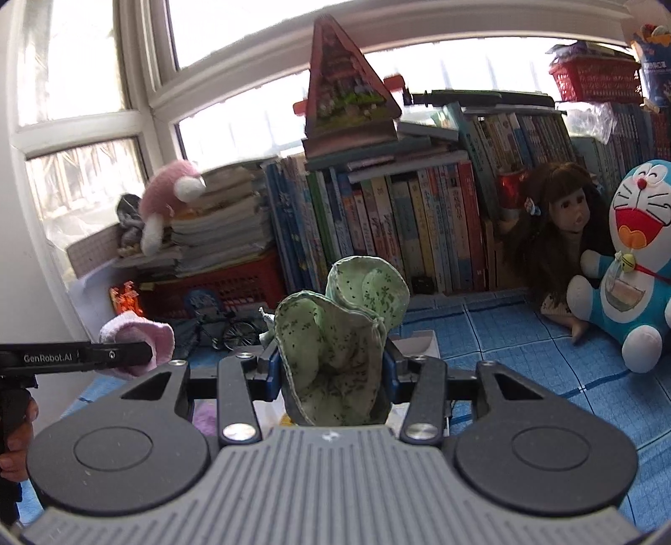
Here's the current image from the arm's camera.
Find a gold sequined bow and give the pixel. I can't tell, because I don't see any gold sequined bow.
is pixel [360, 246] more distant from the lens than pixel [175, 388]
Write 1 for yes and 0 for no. 1
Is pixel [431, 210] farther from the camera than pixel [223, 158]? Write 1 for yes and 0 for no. 0
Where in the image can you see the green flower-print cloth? [336, 336]
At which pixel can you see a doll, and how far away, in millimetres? [553, 234], 363 millimetres
